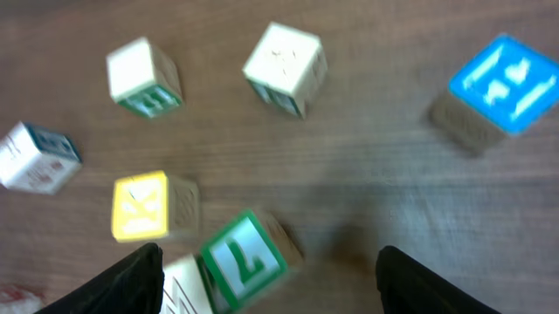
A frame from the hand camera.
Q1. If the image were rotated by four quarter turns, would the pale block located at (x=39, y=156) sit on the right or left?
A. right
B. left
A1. B

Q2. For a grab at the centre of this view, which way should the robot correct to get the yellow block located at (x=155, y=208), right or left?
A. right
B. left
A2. B

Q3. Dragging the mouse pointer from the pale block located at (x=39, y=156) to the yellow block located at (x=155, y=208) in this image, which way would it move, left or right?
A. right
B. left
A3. A

